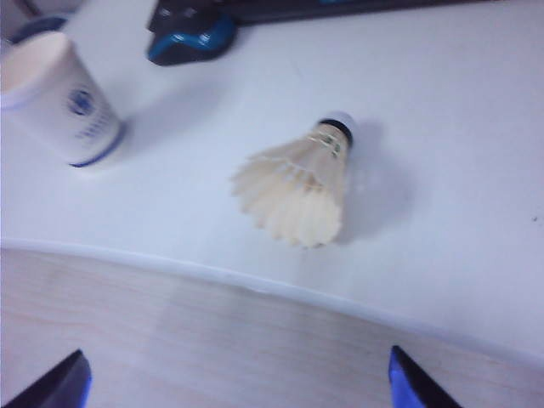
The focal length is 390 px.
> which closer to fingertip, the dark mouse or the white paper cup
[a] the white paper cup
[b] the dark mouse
a
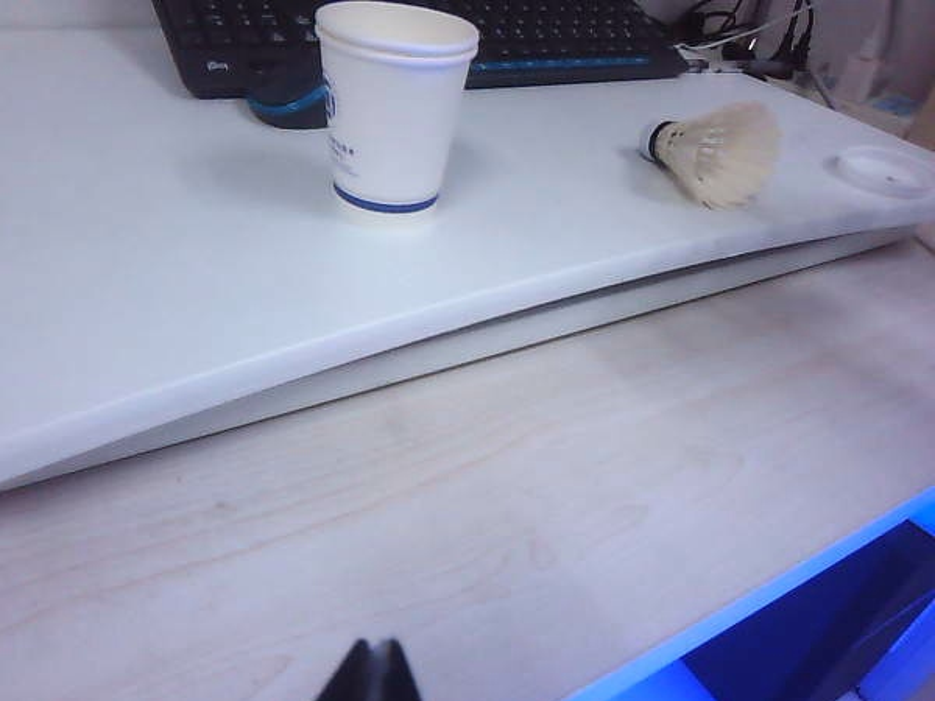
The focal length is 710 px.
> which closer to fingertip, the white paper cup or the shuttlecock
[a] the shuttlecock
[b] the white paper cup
b
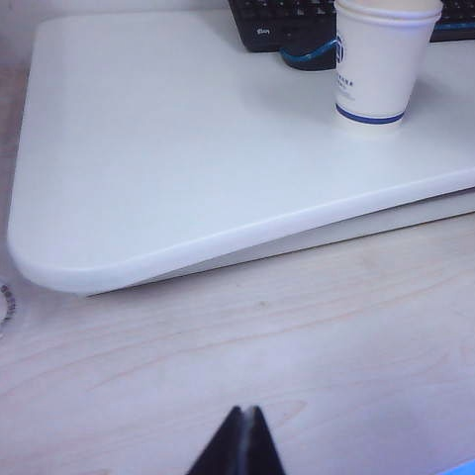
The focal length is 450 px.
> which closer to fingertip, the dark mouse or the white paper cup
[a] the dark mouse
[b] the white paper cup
b
